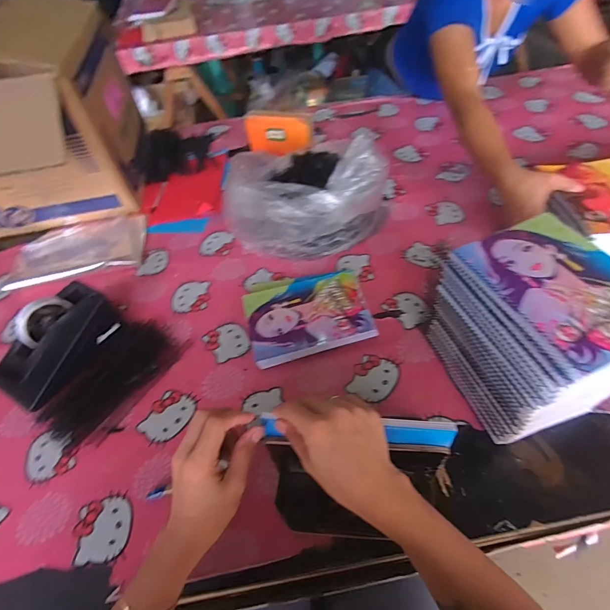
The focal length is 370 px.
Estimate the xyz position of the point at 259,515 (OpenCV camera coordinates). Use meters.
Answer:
(-0.057, 0.267, 0.441)

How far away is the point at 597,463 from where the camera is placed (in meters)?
0.446

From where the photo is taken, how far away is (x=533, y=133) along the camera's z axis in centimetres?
99.2

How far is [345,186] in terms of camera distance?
705 millimetres

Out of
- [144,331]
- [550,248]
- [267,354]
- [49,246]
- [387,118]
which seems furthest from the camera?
[387,118]

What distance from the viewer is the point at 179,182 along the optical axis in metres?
1.008

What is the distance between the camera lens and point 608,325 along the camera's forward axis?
35.0 centimetres

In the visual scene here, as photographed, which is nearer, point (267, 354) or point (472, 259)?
point (472, 259)

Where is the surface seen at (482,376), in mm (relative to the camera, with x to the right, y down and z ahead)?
(234, 95, 465)

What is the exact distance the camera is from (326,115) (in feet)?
3.905

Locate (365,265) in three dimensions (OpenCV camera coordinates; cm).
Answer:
(12.2, -7.2, 73.5)

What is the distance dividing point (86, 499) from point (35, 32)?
103.5cm

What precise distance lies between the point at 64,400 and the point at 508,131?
1.200 meters

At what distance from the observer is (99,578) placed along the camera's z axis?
425 millimetres

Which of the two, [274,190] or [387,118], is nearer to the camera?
[274,190]

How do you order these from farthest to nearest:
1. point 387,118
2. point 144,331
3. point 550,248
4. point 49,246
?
1. point 387,118
2. point 49,246
3. point 144,331
4. point 550,248

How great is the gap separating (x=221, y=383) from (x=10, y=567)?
13.53 inches

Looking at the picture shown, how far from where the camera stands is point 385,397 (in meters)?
0.539

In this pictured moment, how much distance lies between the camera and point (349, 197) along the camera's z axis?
684 millimetres

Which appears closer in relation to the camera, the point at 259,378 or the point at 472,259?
the point at 472,259

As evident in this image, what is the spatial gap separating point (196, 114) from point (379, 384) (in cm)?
226.5

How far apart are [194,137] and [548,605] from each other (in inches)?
70.40

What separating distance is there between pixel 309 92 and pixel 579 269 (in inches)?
88.63
